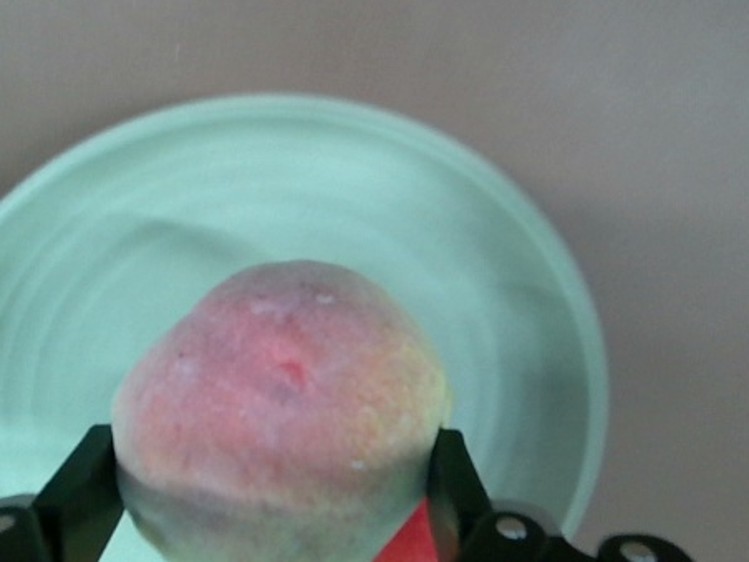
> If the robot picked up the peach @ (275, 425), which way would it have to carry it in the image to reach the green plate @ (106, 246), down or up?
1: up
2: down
1
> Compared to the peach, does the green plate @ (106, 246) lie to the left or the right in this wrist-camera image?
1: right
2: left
2
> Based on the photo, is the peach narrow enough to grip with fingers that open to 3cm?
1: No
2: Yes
1
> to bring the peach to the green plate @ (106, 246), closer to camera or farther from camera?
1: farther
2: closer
1
